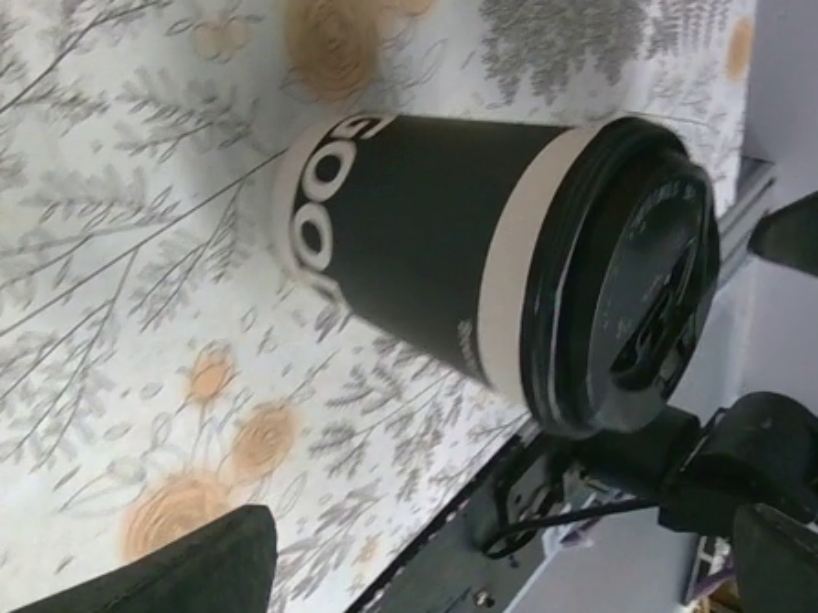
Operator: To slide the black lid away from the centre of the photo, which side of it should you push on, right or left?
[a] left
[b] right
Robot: [a] left
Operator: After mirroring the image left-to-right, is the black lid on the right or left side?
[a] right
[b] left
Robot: [b] left
